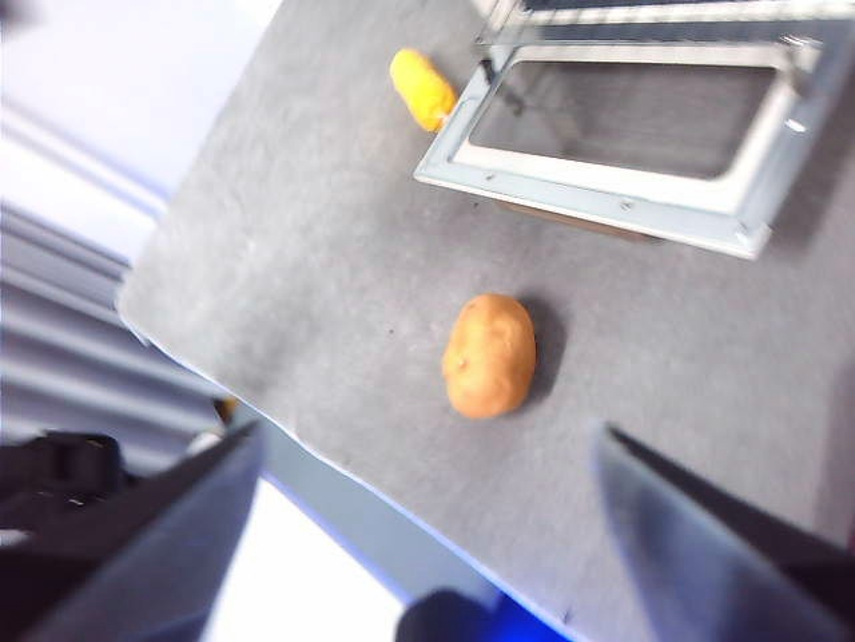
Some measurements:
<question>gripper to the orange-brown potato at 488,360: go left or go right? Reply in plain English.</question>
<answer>To grasp the orange-brown potato at 488,360, the jaws have to slide right.</answer>
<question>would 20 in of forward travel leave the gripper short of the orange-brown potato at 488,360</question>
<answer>nope</answer>
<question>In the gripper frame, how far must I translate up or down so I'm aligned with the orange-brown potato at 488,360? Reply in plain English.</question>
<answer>For the arm to point straight at the orange-brown potato at 488,360, its up/down shift in the end effector's frame is 3.9 in down.</answer>
